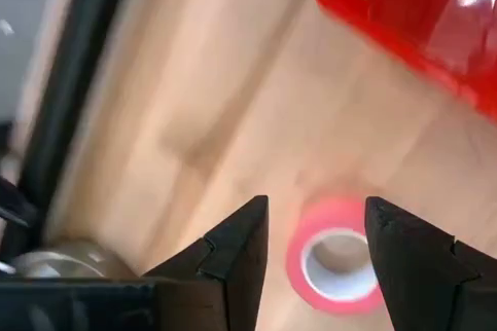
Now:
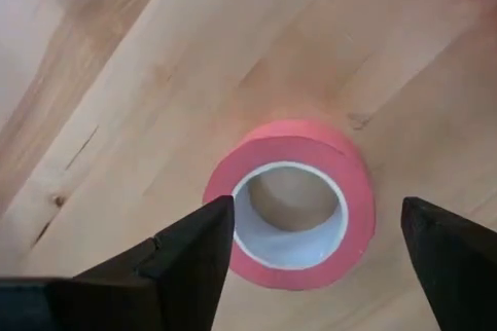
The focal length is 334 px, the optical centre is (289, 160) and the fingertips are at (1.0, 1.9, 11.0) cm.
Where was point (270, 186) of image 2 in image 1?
[328, 246]
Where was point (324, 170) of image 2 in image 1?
[358, 229]
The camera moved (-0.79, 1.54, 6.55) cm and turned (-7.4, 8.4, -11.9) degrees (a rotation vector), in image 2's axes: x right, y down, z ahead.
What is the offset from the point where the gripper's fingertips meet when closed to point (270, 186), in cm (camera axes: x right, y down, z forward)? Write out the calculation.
Match in image 1: (328, 246)
Lens distortion: small
Corrected for the turn = (328, 246) rotated by (7.4, -8.4, 11.9) degrees = (265, 202)
Disparity in y = 202 − 186 = 16 px
Pixels from centre = 202 − 160 = 42 px
Depth = (focal length × move down − pixels from centre × move ahead) ÷ disparity = (334 × 1.54 − 42 × 6.55) ÷ 16 = (514.36 − 275.1) ÷ 16 = 239.26 ÷ 16 = 15.0 cm
Right of the camera = (x − centre x) × depth ÷ focal length = (270 − 289) × 15.0 ÷ 334 = -0.9 cm
Down from the camera = (y − centre y) × depth ÷ focal length = (186 − 160) × 15.0 ÷ 334 = 1.2 cm
From the fingertips = (right, down, depth) − fingertips = (-0.9, 1.2, 15.0) − (1.0, 1.9, 11.0) = (-1.9, -0.7, 4.0) cm
Would the fingertips close on that exact spot? no
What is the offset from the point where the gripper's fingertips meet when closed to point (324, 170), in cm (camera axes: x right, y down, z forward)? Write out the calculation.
Match in image 1: (358, 229)
Lens distortion: small
Corrected for the turn = (358, 229) rotated by (7.4, -8.4, 11.9) degrees = (297, 192)
Disparity in x = 297 − 324 = -27 px
Pixels from centre = 297 − 289 = 8 px
Depth = (focal length × move right − pixels from centre × move ahead) ÷ disparity = (334 × (-0.79) − 8 × 6.55) ÷ (-27) = (-263.86 − 52.4) ÷ (-27) = -316.26 ÷ (-27) = 11.7 cm
Right of the camera = (x − centre x) × depth ÷ focal length = (324 − 289) × 11.7 ÷ 334 = 1.2 cm
Down from the camera = (y − centre y) × depth ÷ focal length = (170 − 160) × 11.7 ÷ 334 = 0.4 cm
From the fingertips = (right, down, depth) − fingertips = (1.2, 0.4, 11.7) − (1.0, 1.9, 11.0) = (0.2, -1.5, 0.7) cm
Would the fingertips close on that exact spot? maybe
